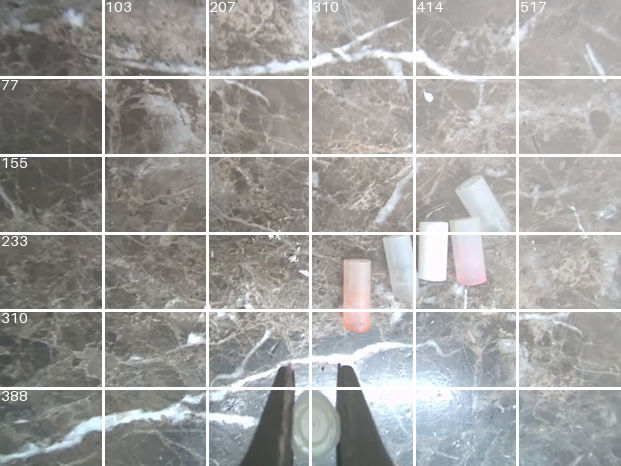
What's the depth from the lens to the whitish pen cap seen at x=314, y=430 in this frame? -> 6.5 centimetres
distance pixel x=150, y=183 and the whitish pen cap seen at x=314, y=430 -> 13.2 centimetres
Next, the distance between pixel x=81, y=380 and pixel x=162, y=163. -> 11.6 centimetres
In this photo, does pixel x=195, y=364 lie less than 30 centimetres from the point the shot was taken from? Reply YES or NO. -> YES
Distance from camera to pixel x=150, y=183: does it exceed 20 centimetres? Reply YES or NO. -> NO
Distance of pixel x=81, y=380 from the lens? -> 14.0 centimetres
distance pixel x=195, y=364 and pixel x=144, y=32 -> 16.6 centimetres
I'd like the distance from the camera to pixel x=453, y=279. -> 16.2 centimetres
